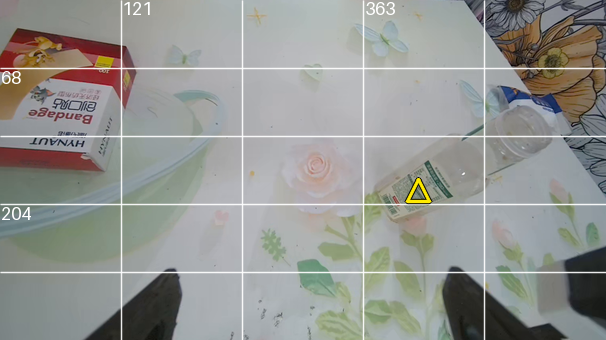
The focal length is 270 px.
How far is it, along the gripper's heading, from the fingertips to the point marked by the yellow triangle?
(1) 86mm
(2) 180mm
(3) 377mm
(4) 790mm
(2) 180mm
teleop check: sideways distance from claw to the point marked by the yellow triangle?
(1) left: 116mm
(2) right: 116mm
(2) right: 116mm
